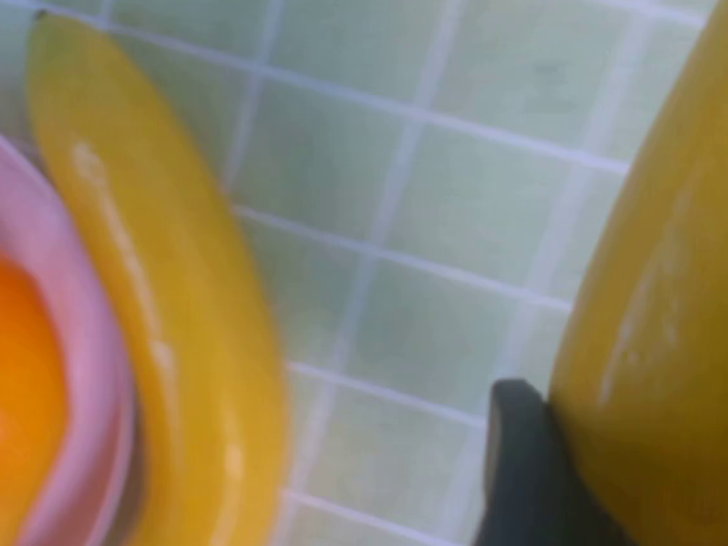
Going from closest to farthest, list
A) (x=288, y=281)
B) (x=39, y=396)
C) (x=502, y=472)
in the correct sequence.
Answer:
(x=502, y=472) → (x=39, y=396) → (x=288, y=281)

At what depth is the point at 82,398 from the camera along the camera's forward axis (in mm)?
224

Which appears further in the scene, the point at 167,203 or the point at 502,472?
the point at 167,203

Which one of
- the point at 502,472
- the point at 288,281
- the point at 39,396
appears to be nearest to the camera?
the point at 502,472

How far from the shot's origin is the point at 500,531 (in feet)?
0.250

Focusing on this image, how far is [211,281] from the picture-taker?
0.204m

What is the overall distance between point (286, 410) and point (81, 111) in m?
0.097

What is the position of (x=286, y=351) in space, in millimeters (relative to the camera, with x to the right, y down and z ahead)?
(-24, 24, 238)

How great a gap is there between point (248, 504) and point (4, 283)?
0.087 metres

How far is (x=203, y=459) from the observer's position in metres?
0.205

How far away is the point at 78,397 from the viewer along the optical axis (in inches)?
8.80

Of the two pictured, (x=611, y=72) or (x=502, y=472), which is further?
(x=611, y=72)

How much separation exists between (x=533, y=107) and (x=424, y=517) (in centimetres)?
12.5

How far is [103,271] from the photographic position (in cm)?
20.8

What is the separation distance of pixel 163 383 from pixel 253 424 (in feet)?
0.085

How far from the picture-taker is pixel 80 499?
23.4cm

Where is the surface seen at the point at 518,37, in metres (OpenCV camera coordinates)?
(0.042, -0.063, 0.213)

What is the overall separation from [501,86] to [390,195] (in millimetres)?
43

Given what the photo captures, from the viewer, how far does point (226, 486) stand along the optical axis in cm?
20.5

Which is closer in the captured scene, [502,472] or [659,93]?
[502,472]

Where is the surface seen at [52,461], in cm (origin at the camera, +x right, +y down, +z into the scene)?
(-8.4, 5.1, 21.1)

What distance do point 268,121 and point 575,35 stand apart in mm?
88

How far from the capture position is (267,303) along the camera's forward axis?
220 millimetres
